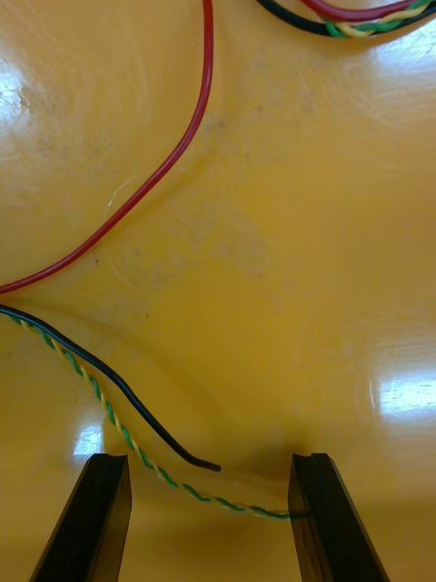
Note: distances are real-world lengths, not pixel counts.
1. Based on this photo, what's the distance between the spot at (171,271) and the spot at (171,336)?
18 millimetres
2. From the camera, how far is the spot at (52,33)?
73 millimetres
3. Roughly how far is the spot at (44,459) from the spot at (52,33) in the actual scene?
110 millimetres
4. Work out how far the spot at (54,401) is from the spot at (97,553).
41 millimetres
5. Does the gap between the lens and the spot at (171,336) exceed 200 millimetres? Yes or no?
no
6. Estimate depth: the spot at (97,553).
73 millimetres
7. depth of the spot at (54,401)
100 millimetres
